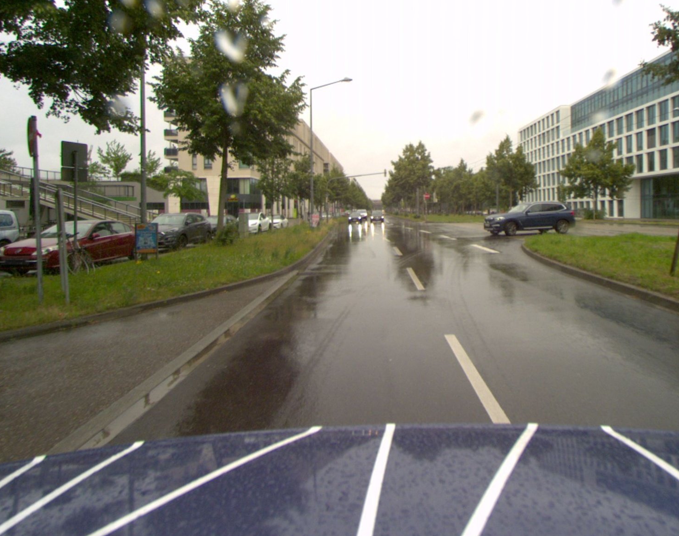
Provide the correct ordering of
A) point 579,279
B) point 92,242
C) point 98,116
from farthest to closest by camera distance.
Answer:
point 92,242, point 98,116, point 579,279

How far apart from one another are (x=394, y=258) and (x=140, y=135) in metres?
8.59

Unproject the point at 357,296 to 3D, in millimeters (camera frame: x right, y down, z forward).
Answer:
(403, 499, 7941)

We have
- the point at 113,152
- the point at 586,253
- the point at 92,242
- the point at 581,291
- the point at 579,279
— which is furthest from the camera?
the point at 113,152

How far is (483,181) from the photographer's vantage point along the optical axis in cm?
5858

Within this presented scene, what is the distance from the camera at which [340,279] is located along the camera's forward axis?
1025 centimetres

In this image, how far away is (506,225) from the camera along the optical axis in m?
19.7

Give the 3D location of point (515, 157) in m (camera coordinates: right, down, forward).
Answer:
(21.74, -13.43, 47.77)

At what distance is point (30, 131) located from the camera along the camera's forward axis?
6.78 metres

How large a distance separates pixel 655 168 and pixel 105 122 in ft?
228

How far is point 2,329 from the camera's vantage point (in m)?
6.45

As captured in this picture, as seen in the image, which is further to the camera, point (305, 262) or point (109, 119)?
point (305, 262)

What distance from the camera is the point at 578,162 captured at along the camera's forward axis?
4813 cm

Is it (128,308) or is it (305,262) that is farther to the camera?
(305,262)

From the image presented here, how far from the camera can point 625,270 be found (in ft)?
27.9

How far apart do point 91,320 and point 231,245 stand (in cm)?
1061

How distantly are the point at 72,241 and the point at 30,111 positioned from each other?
3.03m

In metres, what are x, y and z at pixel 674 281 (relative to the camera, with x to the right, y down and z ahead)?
(5.76, 0.24, 6.61)

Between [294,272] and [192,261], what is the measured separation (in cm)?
376

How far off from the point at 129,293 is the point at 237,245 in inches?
365

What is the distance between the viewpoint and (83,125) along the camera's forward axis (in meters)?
9.05

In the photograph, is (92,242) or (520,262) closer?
(520,262)

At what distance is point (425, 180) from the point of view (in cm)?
4960
